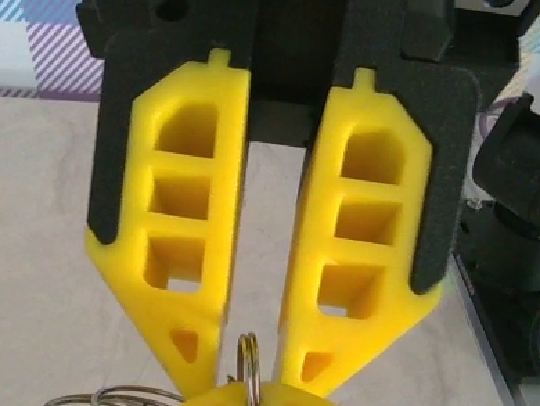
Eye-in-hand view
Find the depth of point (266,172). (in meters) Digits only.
0.551
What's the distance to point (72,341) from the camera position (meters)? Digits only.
0.369
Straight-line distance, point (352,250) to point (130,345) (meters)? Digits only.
0.311
